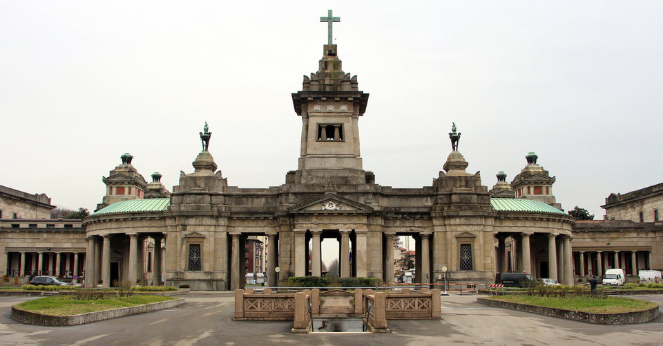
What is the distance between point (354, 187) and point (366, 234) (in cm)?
459

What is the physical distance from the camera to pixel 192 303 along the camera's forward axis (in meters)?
41.8

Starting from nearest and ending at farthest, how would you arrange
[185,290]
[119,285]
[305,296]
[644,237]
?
[305,296] < [119,285] < [185,290] < [644,237]

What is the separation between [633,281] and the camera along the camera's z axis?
76188 millimetres

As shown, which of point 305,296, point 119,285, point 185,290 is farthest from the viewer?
point 185,290

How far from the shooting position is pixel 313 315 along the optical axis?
102 feet

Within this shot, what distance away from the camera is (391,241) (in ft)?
198

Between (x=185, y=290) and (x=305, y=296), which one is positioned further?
(x=185, y=290)

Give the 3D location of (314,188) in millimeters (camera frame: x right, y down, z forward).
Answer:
(-1567, 1439, 58344)

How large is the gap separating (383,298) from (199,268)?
37.6 m

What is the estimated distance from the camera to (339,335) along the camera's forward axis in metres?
23.9

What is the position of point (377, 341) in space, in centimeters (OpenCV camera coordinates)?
(163, 596, 2233)

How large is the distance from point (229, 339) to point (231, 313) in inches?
403

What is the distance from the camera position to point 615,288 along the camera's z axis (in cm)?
5188

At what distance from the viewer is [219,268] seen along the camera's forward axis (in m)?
60.3

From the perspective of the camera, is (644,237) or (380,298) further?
(644,237)

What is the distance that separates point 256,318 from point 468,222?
34.7 m

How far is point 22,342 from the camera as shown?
21.4 meters

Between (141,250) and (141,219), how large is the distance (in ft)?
17.5

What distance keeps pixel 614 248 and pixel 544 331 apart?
60.3 meters

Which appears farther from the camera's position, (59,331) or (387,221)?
(387,221)

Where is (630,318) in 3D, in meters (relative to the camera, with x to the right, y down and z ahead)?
(12.59, 6.13, 26.56)

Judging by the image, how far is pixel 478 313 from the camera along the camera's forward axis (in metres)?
33.0
